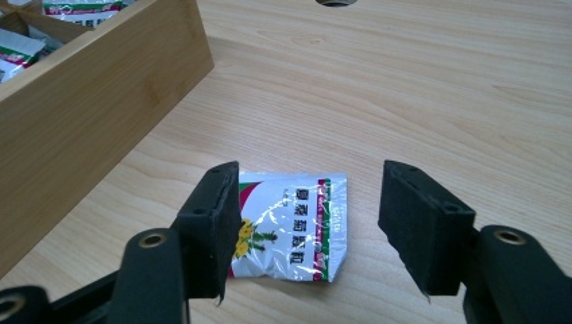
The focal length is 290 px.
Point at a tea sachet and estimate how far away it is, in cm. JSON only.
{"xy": [290, 226], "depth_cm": 15.9}
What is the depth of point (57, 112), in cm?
15.6
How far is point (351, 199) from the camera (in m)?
0.178
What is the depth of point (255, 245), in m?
0.151
